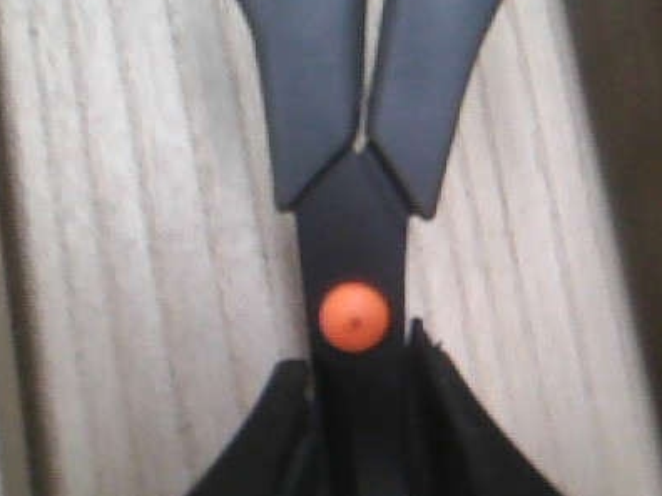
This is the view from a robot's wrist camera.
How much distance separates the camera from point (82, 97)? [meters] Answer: 0.186
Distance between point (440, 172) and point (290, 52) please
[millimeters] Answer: 24
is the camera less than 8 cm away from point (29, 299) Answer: Nope.
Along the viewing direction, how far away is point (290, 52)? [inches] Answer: 3.8
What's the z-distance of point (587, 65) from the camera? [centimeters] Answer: 22.6
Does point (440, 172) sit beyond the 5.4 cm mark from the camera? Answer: Yep.
